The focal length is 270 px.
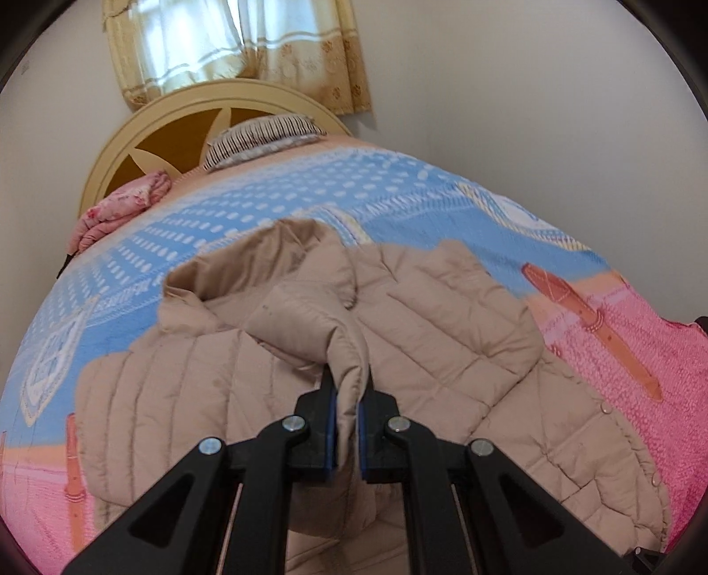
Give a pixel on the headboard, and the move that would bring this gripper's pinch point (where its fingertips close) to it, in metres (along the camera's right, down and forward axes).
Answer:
(177, 115), offset (-0.868, -0.997, 0.818)

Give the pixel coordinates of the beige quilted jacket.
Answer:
(443, 319)

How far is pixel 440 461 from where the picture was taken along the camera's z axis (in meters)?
0.060

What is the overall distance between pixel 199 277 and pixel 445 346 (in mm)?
285

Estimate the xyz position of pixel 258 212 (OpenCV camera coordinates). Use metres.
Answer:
(-0.192, -0.197, 0.546)

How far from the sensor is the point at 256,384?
197 mm

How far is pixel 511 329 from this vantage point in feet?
0.738

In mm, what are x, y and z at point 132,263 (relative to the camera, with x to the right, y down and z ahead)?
(-511, -94, 497)

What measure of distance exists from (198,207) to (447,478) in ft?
2.749

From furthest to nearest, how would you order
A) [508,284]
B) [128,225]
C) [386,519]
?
[128,225], [508,284], [386,519]

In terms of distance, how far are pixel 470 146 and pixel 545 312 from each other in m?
1.279

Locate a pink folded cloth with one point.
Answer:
(120,208)

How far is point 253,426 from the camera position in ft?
0.552

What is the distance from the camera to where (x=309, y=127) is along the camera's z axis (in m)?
1.111

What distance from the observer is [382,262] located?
0.338 metres

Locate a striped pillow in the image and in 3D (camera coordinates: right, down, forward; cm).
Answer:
[261, 137], at (-39.1, -75.8, 104.3)

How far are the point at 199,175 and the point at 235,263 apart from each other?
42.26 inches

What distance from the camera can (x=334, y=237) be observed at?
0.331 m

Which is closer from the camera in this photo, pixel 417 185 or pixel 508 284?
pixel 508 284

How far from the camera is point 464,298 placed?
0.249 m
